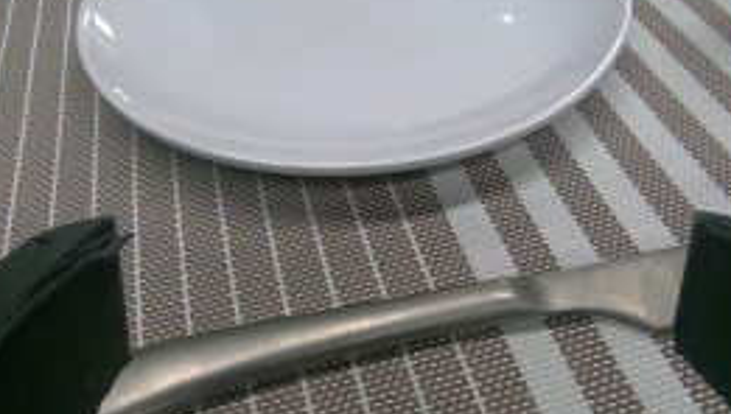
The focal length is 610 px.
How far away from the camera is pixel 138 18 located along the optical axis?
226 millimetres

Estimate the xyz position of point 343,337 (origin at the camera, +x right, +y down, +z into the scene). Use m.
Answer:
(-0.006, 0.032, 0.151)

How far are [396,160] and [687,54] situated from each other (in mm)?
127

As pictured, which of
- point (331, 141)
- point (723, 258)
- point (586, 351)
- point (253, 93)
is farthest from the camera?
point (253, 93)

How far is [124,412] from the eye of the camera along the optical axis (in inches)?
5.48

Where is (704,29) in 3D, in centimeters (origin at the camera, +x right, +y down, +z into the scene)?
(12.5, -6.6, 22.9)

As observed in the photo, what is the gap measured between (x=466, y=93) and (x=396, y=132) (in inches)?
1.23

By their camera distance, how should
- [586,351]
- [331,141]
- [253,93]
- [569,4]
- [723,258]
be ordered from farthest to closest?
[569,4] → [253,93] → [331,141] → [586,351] → [723,258]

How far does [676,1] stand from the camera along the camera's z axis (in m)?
0.241

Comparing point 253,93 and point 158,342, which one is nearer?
point 158,342

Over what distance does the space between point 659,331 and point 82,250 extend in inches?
5.23

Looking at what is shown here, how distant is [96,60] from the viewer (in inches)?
7.88

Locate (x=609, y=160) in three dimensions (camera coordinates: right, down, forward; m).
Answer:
(0.074, -0.014, 0.188)

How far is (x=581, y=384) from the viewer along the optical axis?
0.469 feet

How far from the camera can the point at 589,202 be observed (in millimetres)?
178

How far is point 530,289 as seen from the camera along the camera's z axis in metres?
0.158

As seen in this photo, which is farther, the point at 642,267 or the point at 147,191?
the point at 147,191

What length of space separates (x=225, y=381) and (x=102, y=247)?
0.071 metres

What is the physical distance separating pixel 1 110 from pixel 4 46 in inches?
1.66

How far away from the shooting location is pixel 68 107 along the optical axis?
8.36 inches

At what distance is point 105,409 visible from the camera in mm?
139

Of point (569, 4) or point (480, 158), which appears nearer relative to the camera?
point (480, 158)

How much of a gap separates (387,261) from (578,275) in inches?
1.95
